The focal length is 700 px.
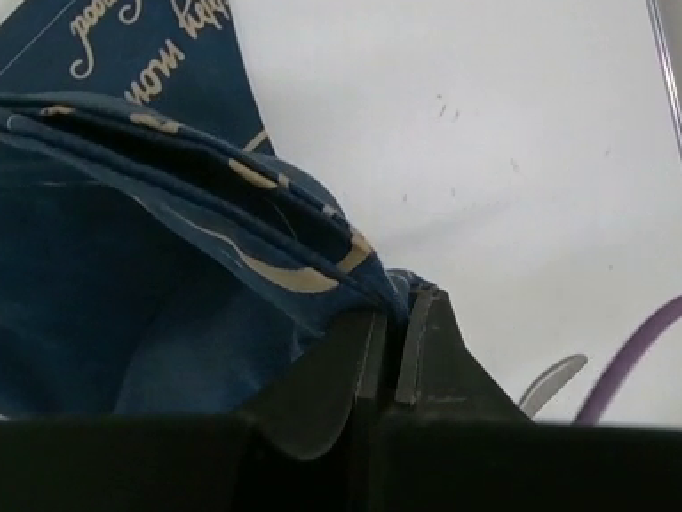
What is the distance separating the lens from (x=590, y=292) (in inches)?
25.27

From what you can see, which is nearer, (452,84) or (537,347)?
(452,84)

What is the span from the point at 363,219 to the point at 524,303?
178 millimetres

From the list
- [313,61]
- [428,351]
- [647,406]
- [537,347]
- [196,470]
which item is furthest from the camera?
[647,406]

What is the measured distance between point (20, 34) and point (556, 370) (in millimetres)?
488

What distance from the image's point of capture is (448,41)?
22.13 inches

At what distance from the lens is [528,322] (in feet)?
1.982

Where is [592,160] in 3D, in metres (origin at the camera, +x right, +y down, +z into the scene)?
(0.241, -0.091, 0.643)

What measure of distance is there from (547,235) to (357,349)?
1.783ft

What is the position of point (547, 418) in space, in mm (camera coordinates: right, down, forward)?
(185, 146, 614)

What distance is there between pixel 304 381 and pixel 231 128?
1.306 ft

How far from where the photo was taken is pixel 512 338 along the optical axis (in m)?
0.597

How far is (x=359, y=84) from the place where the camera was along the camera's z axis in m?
0.523

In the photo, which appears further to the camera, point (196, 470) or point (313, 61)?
point (313, 61)

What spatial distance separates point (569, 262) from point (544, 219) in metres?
0.050

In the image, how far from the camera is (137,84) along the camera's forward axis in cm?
44.5

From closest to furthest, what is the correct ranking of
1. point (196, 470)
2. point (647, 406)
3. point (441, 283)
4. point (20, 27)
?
point (196, 470), point (20, 27), point (441, 283), point (647, 406)

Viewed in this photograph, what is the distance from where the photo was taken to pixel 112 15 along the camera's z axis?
1.436 feet

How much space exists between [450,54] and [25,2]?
30.8 centimetres

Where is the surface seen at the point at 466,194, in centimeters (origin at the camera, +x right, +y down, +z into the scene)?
(10.4, -5.1, 57.1)

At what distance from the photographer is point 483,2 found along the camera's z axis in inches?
22.86

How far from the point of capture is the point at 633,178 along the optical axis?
2.202 ft

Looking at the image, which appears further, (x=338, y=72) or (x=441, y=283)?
(x=441, y=283)
